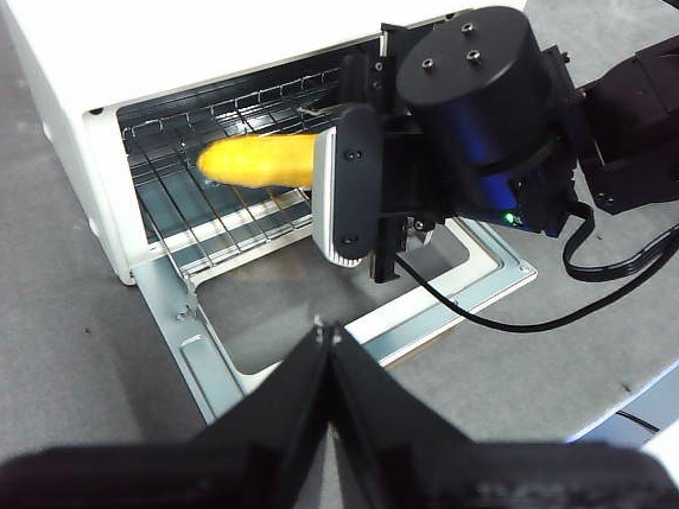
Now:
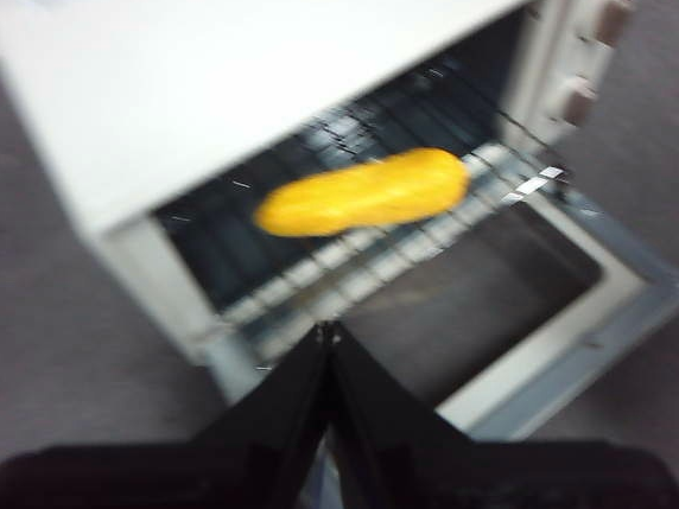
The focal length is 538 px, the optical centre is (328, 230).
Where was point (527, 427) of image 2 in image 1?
[394, 353]
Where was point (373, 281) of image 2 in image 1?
[290, 235]
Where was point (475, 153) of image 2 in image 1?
hidden
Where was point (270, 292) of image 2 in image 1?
[202, 233]
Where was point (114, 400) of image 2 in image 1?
[37, 310]
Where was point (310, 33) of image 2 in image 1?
[270, 14]
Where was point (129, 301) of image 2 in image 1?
[63, 231]
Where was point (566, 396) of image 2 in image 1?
[427, 334]
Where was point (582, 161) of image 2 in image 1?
hidden
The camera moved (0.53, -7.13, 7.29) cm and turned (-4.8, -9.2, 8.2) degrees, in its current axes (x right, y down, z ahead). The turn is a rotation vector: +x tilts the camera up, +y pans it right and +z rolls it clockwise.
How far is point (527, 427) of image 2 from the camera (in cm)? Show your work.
Same point in image 1: (394, 353)
Lens distortion: small
Corrected for the turn = (394, 353) rotated by (4.8, 9.2, -8.2) degrees = (497, 293)
Disparity in y = 293 - 427 = -134 px
Pixels from centre = 293 - 230 = 63 px
Depth = (focal length × move down - pixels from centre × move ahead) / disparity = (538 × (-7.13) - 63 × 7.29) / (-134) = (-3835.94 - 459.27) / (-134) = -4295.21 / (-134) = 32.1 cm
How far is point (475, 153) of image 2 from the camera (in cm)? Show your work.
Same point in image 1: hidden, so can't triangulate
Depth ≈ 40.2 cm
